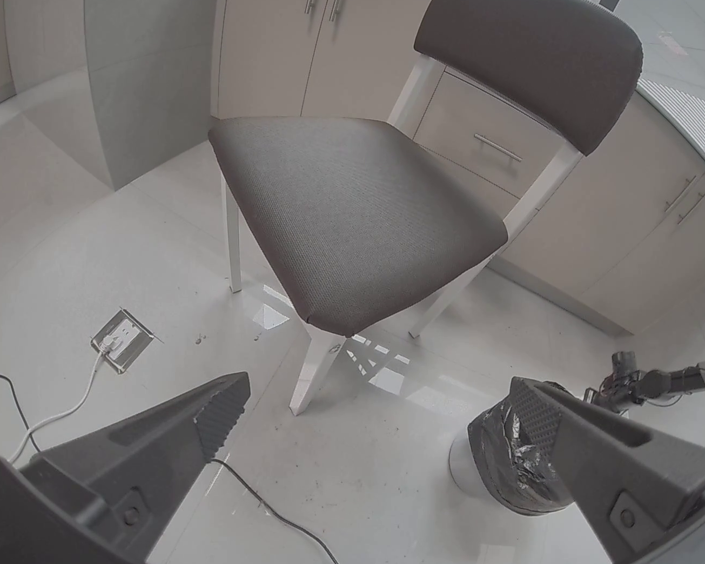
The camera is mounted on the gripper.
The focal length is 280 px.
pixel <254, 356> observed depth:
24.8 in
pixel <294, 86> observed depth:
29.7 in
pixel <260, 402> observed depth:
22.6 in
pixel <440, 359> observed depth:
29.5 in
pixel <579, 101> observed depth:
10.1 in
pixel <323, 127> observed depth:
16.3 in
